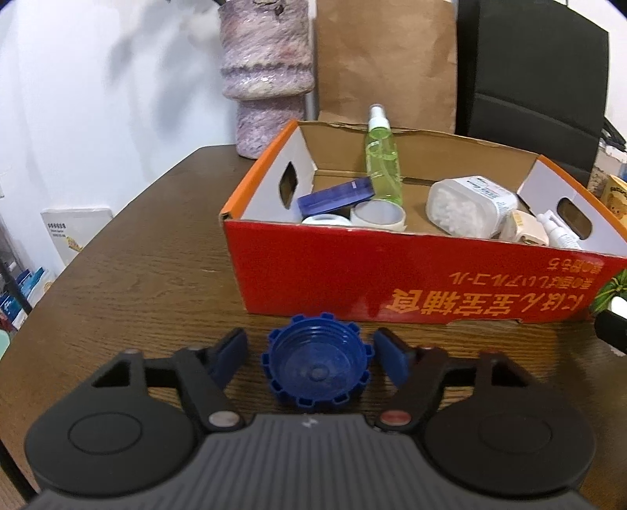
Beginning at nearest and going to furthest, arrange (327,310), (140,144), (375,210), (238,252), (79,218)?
(238,252) < (327,310) < (375,210) < (140,144) < (79,218)

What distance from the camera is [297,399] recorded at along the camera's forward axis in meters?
0.115

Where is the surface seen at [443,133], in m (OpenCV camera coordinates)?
(0.156, -0.151, 0.297)

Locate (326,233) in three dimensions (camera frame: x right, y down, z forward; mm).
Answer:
(7, -13, 132)

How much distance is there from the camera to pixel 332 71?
14.29 inches

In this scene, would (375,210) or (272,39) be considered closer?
(375,210)

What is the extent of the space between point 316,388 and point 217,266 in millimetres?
132

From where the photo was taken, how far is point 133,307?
18.6cm

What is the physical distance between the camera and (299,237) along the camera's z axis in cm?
13.6

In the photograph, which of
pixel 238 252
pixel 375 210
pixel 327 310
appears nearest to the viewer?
pixel 238 252

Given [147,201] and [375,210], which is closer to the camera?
[375,210]

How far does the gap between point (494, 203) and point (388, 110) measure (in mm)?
229

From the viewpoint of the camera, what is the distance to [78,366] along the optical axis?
141 mm

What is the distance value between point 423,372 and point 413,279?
72 millimetres

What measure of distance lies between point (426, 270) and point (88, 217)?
0.894 metres

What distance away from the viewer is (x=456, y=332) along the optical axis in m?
0.167

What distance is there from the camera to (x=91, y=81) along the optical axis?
423mm

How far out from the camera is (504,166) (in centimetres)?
30.5

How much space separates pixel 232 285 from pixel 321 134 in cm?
21.0

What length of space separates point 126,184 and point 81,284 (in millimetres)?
506

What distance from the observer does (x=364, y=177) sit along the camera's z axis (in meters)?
0.249

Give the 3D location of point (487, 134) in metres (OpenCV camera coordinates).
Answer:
(0.240, -0.173, 0.319)

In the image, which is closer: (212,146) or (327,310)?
(327,310)
